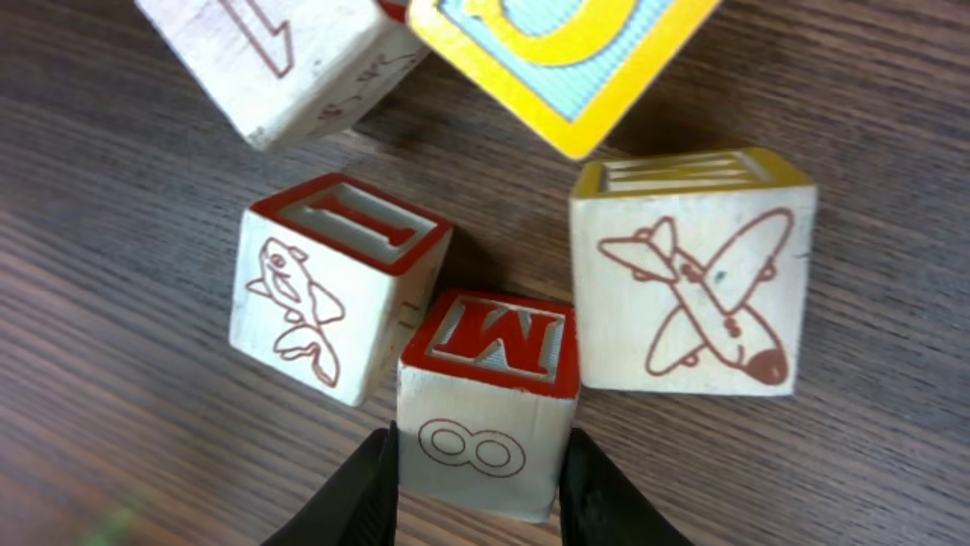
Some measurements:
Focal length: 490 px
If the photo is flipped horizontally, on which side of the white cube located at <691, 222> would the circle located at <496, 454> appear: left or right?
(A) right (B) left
A
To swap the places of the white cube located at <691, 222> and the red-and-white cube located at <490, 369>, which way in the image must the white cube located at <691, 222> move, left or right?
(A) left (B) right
A
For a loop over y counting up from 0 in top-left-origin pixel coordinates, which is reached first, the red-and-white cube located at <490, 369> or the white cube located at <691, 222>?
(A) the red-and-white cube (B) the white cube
B
